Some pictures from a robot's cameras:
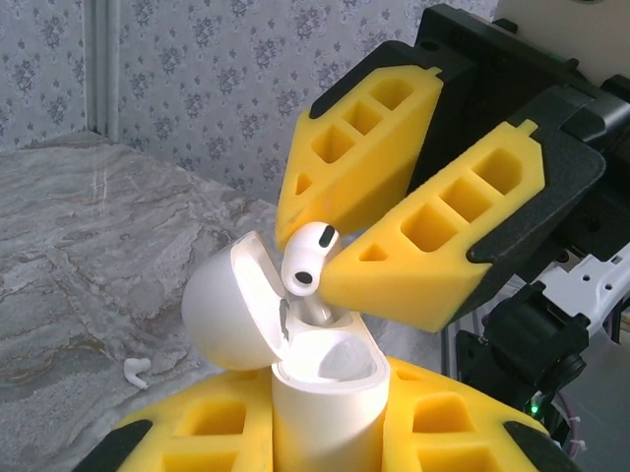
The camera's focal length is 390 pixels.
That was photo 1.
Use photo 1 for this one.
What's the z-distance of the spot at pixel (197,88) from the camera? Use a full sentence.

The spot at pixel (197,88) sits 71.0 centimetres from the camera.

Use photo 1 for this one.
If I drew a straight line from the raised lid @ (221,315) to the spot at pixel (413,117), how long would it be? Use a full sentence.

A string stretched from the raised lid @ (221,315) to the spot at pixel (413,117) would measure 8.1 centimetres.

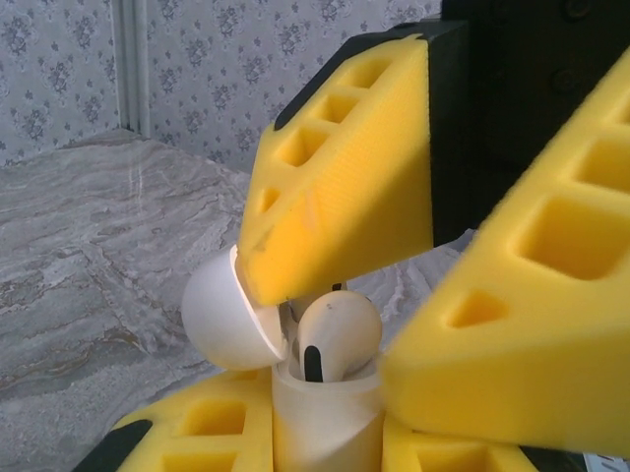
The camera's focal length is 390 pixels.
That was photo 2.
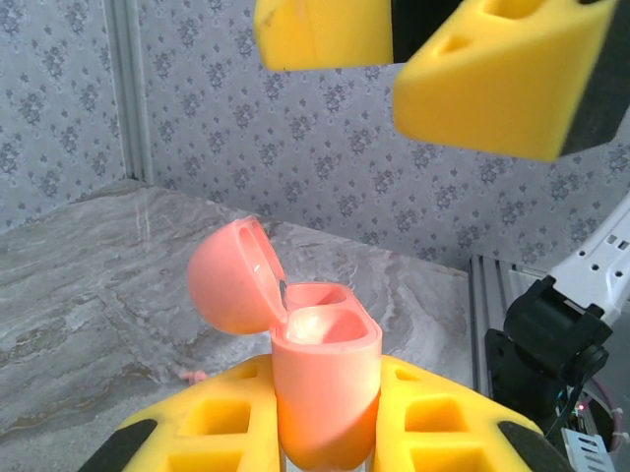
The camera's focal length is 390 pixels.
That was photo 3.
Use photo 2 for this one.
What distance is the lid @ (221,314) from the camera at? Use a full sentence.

From where the picture was taken, the lid @ (221,314) is about 6.0 centimetres away.

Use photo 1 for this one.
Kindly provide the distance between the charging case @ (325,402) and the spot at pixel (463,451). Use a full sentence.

A string stretched from the charging case @ (325,402) to the spot at pixel (463,451) would measure 2.1 centimetres.

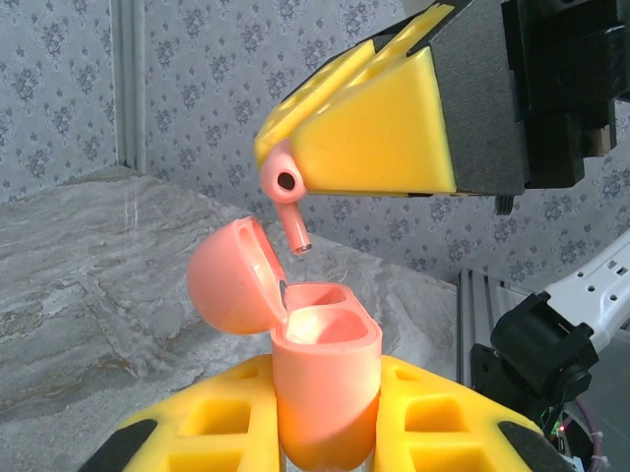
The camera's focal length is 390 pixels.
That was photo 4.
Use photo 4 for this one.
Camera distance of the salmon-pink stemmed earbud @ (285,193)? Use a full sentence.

The range from the camera to the salmon-pink stemmed earbud @ (285,193) is 9.9 centimetres.

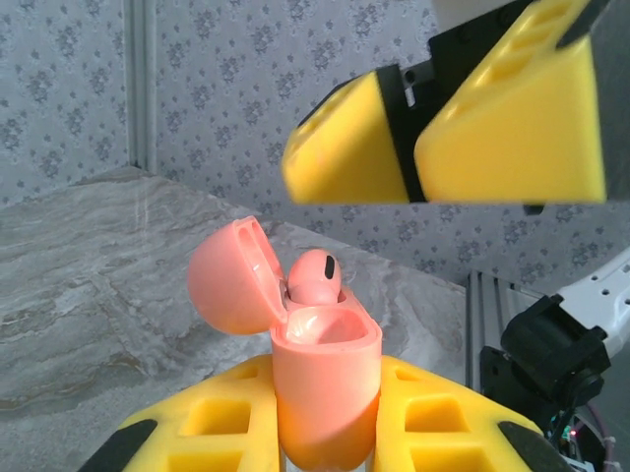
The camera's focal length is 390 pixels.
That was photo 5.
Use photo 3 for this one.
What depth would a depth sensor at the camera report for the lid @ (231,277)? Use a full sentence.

The lid @ (231,277) sits 6.4 centimetres from the camera.

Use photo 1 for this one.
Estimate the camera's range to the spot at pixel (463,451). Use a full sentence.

Relative to the camera, the spot at pixel (463,451) sits at a depth of 5.6 centimetres.

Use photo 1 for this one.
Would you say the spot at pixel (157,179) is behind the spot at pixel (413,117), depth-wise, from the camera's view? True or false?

true

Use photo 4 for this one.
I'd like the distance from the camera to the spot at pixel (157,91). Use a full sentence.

The distance between the lens and the spot at pixel (157,91) is 77.3 centimetres.

